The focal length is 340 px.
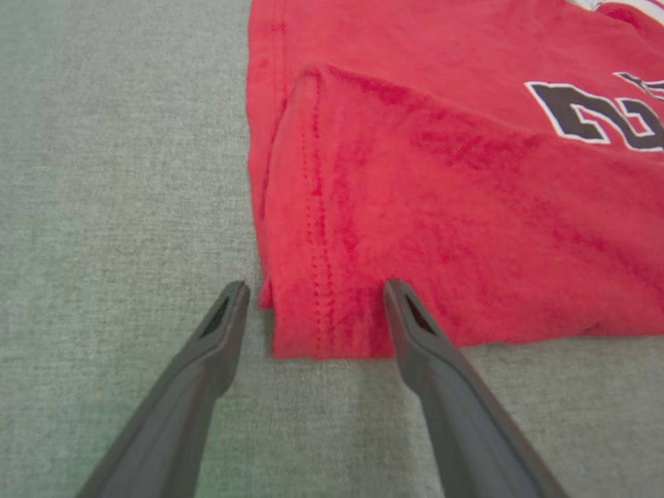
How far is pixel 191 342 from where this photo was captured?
0.250ft

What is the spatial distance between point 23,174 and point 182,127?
5.9cm

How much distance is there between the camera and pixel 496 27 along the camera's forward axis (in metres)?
0.210

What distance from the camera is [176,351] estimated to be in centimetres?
9.1

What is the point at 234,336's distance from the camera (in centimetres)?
8.4

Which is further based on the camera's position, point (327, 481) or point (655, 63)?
point (655, 63)

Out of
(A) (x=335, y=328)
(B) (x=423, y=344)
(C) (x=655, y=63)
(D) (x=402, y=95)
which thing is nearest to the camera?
(B) (x=423, y=344)

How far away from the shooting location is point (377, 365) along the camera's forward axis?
0.331ft

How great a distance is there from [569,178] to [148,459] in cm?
15.5

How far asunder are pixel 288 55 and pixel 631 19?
0.266 meters

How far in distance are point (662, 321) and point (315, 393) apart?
0.127 m

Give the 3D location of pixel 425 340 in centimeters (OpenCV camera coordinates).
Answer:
(2.2, 2.2, 8.0)

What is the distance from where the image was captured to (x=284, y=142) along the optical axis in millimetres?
117

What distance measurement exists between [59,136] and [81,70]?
4.3cm

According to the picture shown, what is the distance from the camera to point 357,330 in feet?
0.336

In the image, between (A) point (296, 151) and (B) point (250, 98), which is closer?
(A) point (296, 151)

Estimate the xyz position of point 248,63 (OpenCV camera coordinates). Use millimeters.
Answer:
(-38, -86, 156)

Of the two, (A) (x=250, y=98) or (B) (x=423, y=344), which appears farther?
(A) (x=250, y=98)

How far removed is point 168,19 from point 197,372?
190 millimetres

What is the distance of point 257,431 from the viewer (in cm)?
8.6

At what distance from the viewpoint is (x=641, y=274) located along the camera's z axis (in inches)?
4.90

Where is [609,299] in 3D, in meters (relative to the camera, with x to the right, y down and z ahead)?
(0.094, 0.017, 0.118)

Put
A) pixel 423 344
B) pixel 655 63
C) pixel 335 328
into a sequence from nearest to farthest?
1. pixel 423 344
2. pixel 335 328
3. pixel 655 63
